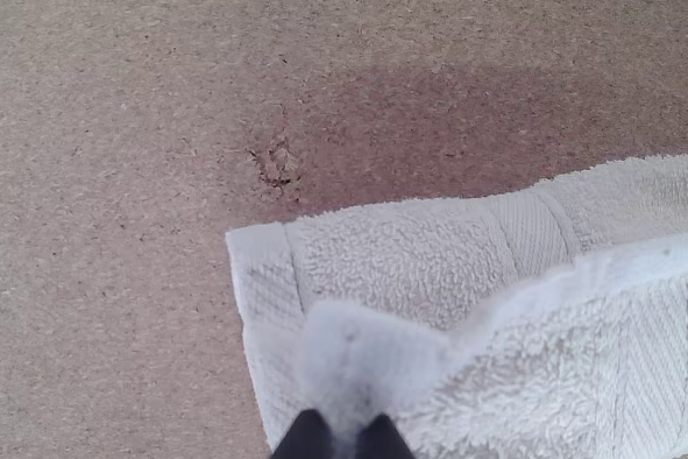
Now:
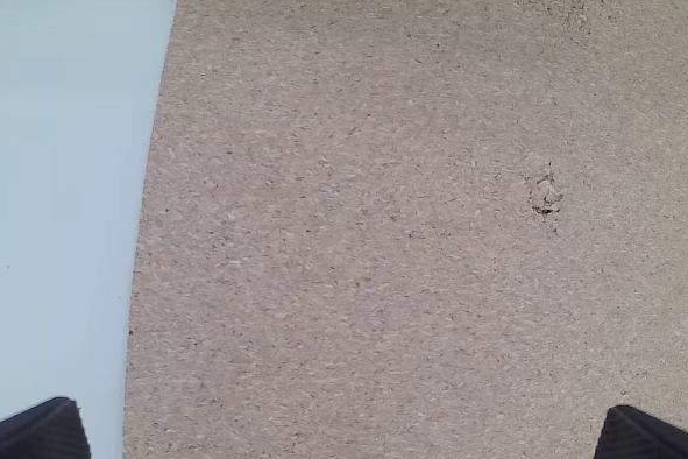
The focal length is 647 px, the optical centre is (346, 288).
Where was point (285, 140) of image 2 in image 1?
[22, 175]
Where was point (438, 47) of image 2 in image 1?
[147, 38]
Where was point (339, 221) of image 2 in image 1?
[77, 240]
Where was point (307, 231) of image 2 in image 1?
[54, 254]
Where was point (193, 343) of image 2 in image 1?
out of view
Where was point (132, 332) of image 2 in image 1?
out of view
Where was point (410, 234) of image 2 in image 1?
[141, 238]
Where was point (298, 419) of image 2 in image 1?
[85, 417]
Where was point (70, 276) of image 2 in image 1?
out of view
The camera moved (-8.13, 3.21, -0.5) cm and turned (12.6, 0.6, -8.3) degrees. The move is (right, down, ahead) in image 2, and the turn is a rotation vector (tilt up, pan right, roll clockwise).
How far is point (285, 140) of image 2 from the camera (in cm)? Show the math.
Same point in image 1: (22, 175)
Lens distortion: too large to triangulate
Estimated depth ≈ 18.2 cm
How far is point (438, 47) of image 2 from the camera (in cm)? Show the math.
Same point in image 1: (147, 38)
Lens distortion: too large to triangulate
Estimated depth ≈ 18.7 cm
